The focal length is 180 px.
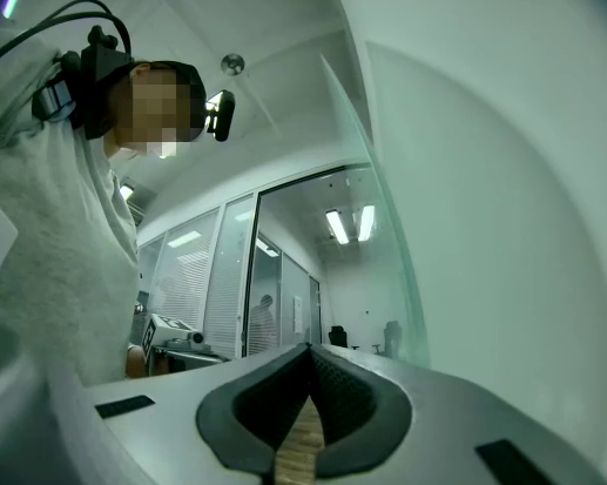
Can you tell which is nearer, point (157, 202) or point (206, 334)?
point (206, 334)

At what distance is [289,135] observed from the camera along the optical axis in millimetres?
1859

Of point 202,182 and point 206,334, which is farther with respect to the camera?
point 202,182

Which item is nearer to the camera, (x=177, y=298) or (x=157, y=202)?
(x=177, y=298)

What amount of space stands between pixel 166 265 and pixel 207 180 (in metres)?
1.26

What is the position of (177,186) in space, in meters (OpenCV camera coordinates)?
(-2.256, -1.041, 2.772)

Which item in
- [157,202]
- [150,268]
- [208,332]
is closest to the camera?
[208,332]

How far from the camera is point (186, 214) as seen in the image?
2122 millimetres

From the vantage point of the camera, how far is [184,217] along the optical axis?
2.10 metres

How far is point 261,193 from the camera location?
5.291ft

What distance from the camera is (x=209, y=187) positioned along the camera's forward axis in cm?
212.1

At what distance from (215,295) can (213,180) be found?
159.1cm

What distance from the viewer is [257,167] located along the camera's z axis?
181.1cm

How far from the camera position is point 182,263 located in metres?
1.73

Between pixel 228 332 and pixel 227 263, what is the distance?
55.3cm

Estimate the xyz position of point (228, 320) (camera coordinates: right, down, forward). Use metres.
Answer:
(-0.551, 0.559, 1.167)

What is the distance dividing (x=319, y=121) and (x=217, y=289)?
1971 millimetres

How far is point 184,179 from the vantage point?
275.2 centimetres

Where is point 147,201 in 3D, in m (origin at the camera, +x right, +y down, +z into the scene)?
(-3.715, -1.032, 3.422)

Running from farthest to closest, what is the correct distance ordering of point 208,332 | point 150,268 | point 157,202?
point 157,202 → point 150,268 → point 208,332

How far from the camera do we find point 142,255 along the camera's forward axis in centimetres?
243.5

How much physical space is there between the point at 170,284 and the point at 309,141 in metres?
2.14

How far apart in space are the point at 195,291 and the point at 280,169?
4.561 ft
